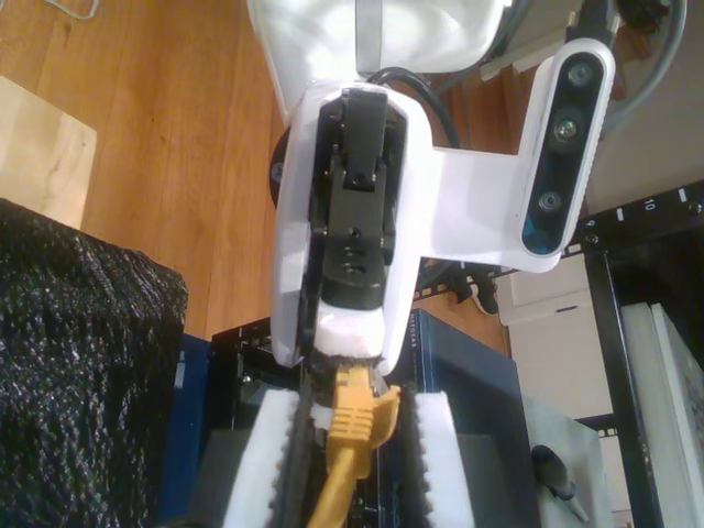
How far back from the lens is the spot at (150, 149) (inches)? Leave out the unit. 78.4
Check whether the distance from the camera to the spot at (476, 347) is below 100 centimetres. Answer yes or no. yes
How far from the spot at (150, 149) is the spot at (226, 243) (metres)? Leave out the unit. 0.371
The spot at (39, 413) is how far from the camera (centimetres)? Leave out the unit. 50.5
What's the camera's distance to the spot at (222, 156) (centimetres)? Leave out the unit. 226.0
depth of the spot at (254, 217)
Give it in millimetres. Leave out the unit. 2315
